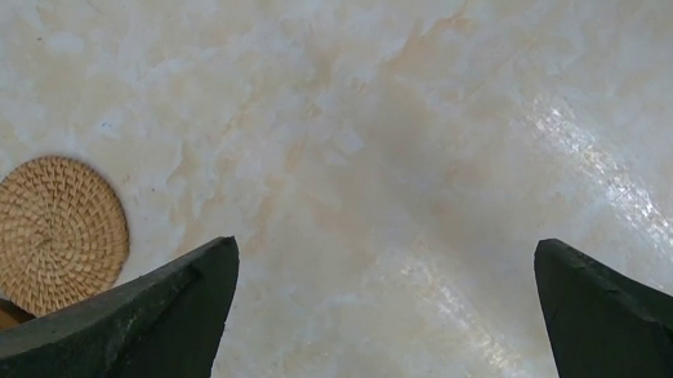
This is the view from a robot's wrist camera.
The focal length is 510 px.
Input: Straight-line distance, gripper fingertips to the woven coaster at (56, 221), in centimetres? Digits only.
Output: 25.6
